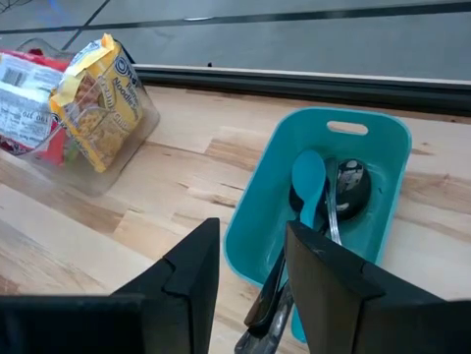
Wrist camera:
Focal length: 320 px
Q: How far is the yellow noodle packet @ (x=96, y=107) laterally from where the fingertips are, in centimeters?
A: About 15.1 centimeters to the left, I think.
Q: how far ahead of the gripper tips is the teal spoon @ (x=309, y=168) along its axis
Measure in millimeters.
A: 176 millimeters from the fingertips.
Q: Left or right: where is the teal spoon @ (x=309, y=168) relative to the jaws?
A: Right.
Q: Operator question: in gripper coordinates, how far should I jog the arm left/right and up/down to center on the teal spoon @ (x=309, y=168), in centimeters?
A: You'd move 6.6 centimeters to the right and 3.6 centimeters down.
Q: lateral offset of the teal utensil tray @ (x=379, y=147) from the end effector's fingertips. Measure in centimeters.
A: It's 11.9 centimeters to the right.
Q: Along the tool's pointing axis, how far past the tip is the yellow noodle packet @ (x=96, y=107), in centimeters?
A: Something like 25.7 centimeters.
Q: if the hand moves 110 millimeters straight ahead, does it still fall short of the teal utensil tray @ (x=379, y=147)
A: Yes
